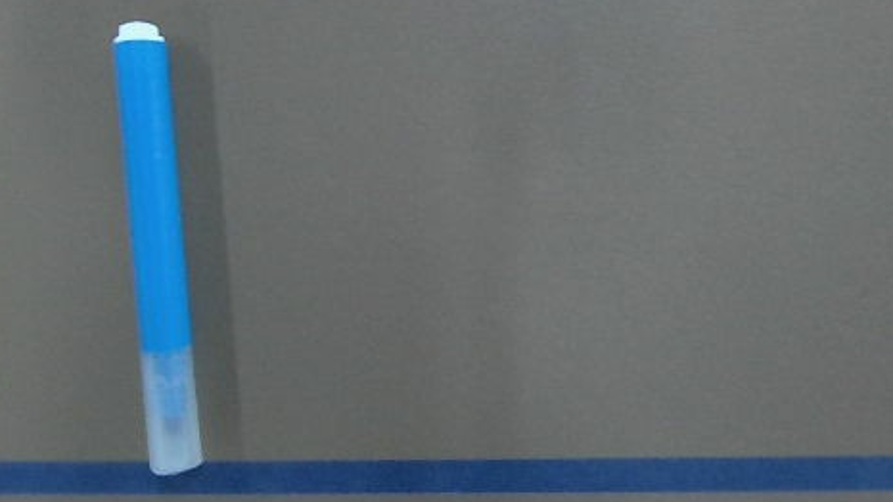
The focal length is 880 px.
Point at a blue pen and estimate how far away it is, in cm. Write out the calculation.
Location: (144, 87)
Opposite edges: (137, 21), (177, 471)
Size in pixels = √((177 − 137)² + (471 − 21)²) = 452 px
Real size ≈ 13.6 cm
Depth = focal length × real size ÷ size in pixels = 880 × 13.6 ÷ 452 = 26.5 cm
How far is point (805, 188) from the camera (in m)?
0.262
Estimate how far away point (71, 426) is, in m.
0.276
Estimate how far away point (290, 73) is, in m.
0.275
